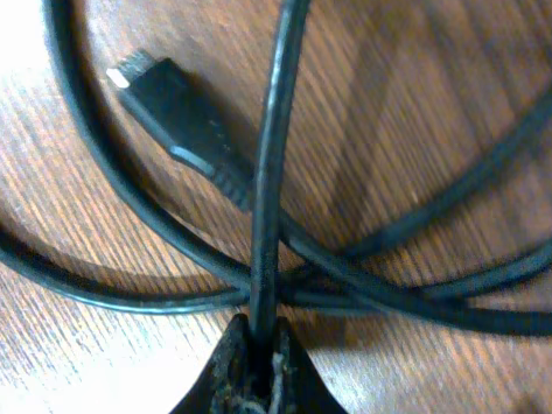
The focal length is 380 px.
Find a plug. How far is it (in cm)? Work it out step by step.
Location: (160, 98)
Opposite edges: (167, 150), (213, 106)
Apparent size = sqrt((213 - 167)**2 + (150 - 106)**2) = 64 px
Real size ~ 1.6 cm
Distance from the camera = focal length * real size / apparent size = 380 * 1.6 / 64 = 9.5 cm
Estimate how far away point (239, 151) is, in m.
0.093
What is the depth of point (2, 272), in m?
0.103
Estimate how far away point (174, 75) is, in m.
0.091
